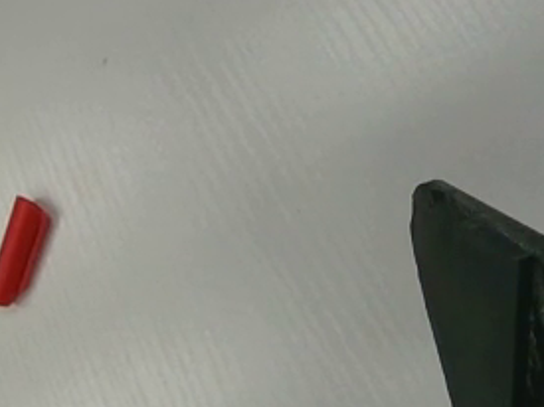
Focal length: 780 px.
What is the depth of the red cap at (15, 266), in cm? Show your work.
Physical span: about 4.1 cm
Edges: (4, 304), (36, 202)
Span in pixels = sqrt((36 - 4)^2 + (304 - 202)^2) = 107 px
Depth = focal length * physical span / span in pixels = 780 * 4.1 / 107 = 29.9 cm
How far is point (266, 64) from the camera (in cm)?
27.7
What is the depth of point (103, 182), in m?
0.29
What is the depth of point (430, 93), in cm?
25.3
